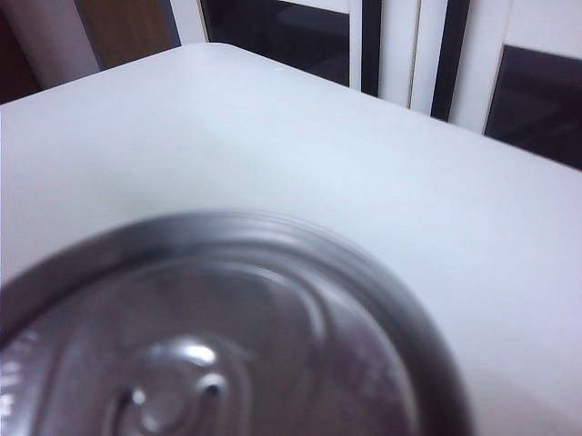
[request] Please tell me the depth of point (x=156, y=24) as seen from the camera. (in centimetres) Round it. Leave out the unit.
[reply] 188
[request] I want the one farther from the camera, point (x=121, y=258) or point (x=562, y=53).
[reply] point (x=562, y=53)
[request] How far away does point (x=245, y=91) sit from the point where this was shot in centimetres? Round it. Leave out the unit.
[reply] 37
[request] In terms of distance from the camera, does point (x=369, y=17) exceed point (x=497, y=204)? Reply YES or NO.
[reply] YES
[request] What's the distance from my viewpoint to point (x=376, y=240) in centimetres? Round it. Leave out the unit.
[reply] 22
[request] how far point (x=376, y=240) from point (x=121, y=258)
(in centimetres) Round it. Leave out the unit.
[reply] 14
